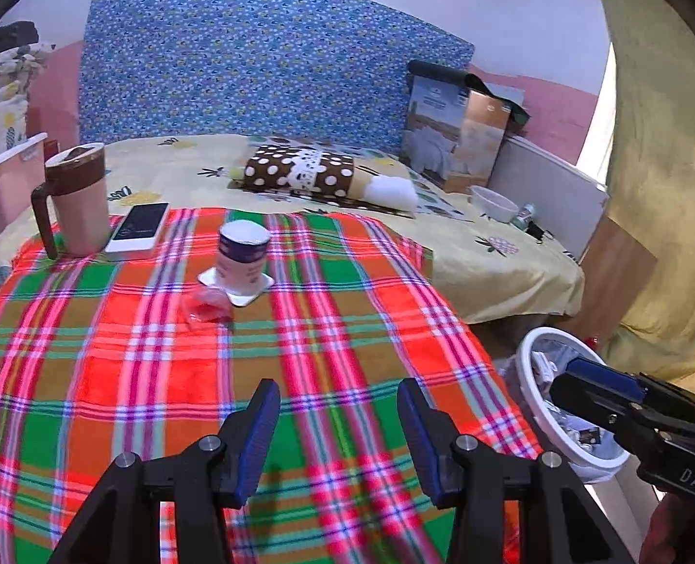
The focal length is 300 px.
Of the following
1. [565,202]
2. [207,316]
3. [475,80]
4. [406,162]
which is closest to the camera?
[207,316]

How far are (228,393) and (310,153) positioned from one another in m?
0.765

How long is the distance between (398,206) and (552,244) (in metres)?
0.721

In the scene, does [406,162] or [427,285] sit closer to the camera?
[427,285]

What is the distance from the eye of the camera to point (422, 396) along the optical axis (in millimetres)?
101

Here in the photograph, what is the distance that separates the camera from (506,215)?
3.595 feet

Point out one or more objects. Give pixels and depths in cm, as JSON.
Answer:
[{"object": "crumpled red wrapper", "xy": [208, 307], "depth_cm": 26.1}, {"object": "printed box", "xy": [456, 132], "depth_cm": 108.6}, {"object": "white-rimmed trash bin", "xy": [523, 380], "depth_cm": 29.2}, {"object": "white bowl", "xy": [492, 203], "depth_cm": 108.2}, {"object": "polka-dot pillow", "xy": [299, 172], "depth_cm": 72.9}, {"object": "white phone", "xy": [138, 227], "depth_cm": 33.0}]

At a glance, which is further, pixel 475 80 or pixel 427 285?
pixel 475 80

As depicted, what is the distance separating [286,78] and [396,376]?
4.448 feet

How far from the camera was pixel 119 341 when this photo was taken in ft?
0.663

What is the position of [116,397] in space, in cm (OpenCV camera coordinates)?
(-17.5, 8.3, 16.4)

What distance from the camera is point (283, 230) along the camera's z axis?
39.0cm

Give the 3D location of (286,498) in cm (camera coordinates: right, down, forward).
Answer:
(-3.8, 13.4, 14.8)

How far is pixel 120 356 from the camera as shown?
19.2 centimetres

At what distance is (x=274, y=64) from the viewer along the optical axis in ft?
3.421

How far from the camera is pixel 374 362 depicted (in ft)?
0.848

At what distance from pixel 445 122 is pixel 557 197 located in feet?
1.895

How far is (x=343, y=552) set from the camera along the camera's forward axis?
122 mm
